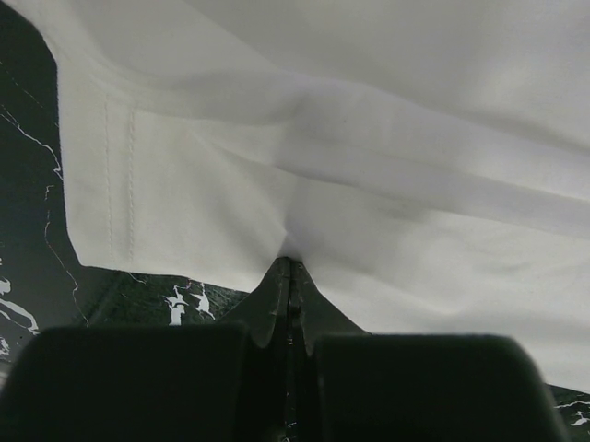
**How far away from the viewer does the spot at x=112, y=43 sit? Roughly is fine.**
approximately 10 centimeters

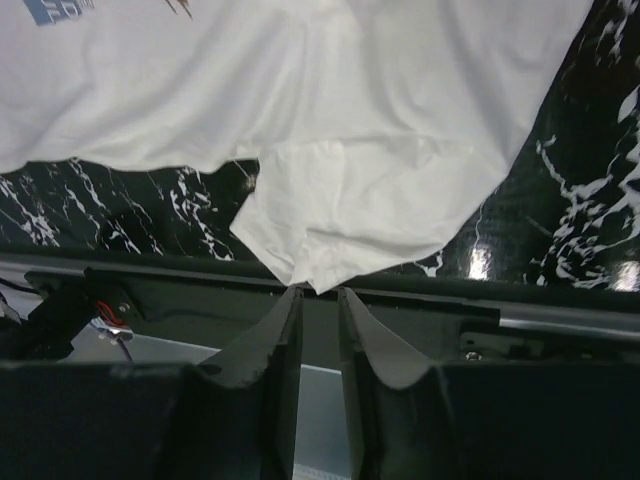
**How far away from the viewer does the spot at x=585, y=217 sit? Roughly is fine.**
approximately 26 centimeters

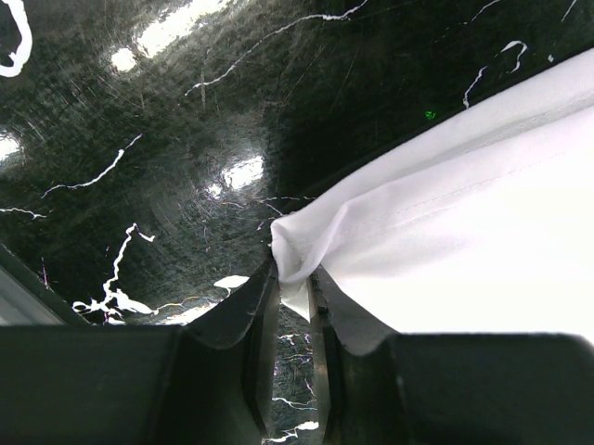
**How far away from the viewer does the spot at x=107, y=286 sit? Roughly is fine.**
approximately 17 centimeters

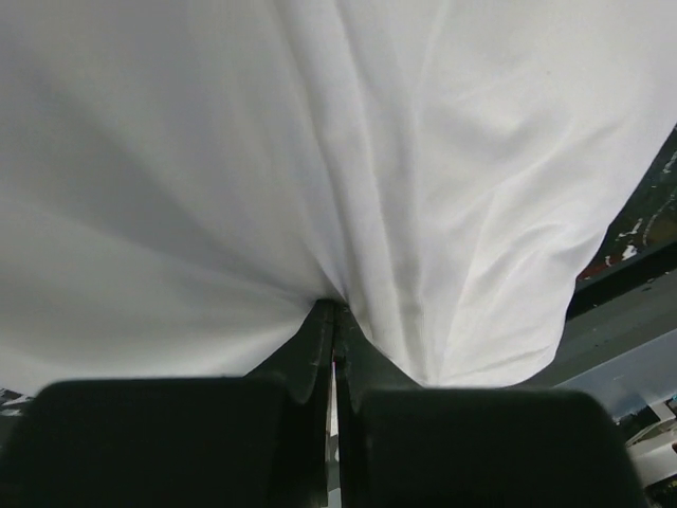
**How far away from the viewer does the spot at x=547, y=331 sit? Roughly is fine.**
approximately 19 centimeters

